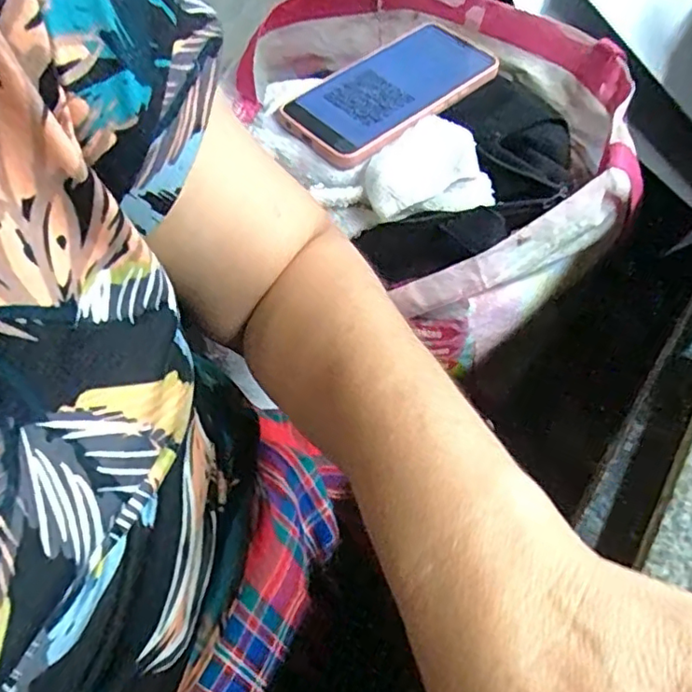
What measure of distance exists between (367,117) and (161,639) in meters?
0.35

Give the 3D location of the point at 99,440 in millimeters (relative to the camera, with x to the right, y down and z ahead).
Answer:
(-91, 35, 217)

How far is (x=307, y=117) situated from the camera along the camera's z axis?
0.42 meters

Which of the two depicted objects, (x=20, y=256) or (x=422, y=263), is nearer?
(x=20, y=256)

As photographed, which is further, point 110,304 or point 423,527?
point 110,304

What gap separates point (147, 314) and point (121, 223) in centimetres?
3.9

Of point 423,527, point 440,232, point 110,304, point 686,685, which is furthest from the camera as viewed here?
point 440,232

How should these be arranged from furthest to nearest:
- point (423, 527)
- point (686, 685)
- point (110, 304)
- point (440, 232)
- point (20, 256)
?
point (440, 232)
point (110, 304)
point (20, 256)
point (423, 527)
point (686, 685)

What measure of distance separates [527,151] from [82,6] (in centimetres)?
30.8

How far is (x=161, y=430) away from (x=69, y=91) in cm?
12.7

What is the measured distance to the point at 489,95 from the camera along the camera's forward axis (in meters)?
0.45

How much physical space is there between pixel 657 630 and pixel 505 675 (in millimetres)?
37

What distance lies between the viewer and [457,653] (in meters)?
0.14

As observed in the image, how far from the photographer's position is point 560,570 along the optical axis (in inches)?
5.86

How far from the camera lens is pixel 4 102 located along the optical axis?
0.566 ft

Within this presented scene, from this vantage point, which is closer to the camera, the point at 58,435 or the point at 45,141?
the point at 45,141

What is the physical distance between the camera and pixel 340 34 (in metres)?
0.56

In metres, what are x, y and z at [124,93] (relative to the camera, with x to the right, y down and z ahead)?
(-0.076, -0.087, 0.202)

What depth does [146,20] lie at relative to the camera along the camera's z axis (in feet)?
0.68

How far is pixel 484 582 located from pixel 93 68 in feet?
0.65

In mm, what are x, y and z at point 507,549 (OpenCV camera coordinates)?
(42, 53, 153)

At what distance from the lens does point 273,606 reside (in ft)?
1.03

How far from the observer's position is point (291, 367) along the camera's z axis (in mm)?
265
